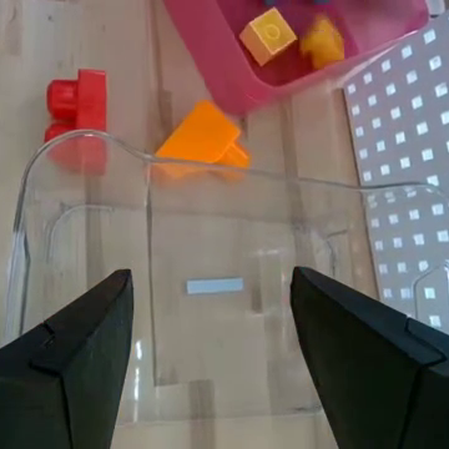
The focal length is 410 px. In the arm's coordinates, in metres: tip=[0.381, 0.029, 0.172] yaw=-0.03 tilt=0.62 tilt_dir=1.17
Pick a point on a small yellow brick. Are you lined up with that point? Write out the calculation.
Small yellow brick: at (266, 36)
Going straight down, the gripper lands at: (131, 302)
Error right in the image ~ 0.099 m
Error up in the image ~ 0.210 m
Image right, in the arm's axes = (cos(yaw), sin(yaw)) = (cos(-0.03), sin(-0.03)) = (1.000, -0.030)
Image up, in the arm's axes = (-sin(yaw), cos(yaw)) = (0.030, 1.000)
Move = error right * image right + error up * image up = 0.099 * (1.000, -0.030) + 0.210 * (0.030, 1.000) = (0.105, 0.207) m
Target = tip + move = (0.381, 0.029) + (0.105, 0.207) = (0.486, 0.236) m
Distance to move = sqrt(0.105**2 + 0.207**2) = 0.232 m
Lined up (within 0.02 m)? 0.232 >= 0.02, so no
